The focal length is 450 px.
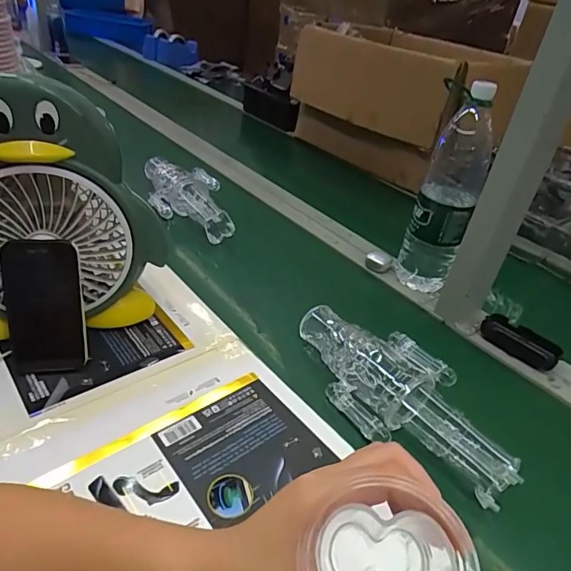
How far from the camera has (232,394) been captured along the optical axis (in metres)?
0.525

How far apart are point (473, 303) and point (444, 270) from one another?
0.069 meters

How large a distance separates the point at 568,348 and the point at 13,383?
0.987 meters

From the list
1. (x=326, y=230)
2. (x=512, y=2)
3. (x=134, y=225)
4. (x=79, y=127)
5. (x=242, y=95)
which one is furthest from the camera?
(x=512, y=2)

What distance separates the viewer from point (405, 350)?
0.550 meters

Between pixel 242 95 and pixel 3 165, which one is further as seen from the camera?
pixel 242 95

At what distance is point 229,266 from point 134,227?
10.92 inches

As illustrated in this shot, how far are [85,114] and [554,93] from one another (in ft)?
1.719

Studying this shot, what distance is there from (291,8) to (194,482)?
83.63 inches

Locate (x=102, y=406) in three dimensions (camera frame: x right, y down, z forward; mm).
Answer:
(-198, 131, 492)

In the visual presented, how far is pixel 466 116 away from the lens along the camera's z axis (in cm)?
61.6

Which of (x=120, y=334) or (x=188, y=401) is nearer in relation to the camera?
(x=188, y=401)

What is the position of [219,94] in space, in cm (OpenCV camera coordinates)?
(-23.9, -68.6, 163.2)

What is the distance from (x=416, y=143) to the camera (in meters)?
1.020

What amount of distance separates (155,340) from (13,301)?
0.186m

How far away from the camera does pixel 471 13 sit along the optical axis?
2195mm

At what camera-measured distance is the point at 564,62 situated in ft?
1.616

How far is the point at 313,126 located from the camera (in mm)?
1193

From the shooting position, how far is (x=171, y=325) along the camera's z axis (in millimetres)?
614

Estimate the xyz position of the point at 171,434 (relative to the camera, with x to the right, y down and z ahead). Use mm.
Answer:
(-119, 155, 474)

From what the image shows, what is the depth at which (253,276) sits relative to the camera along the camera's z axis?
2.833ft

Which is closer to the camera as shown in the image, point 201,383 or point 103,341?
point 201,383

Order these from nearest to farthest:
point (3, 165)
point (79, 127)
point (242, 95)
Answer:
point (3, 165), point (79, 127), point (242, 95)
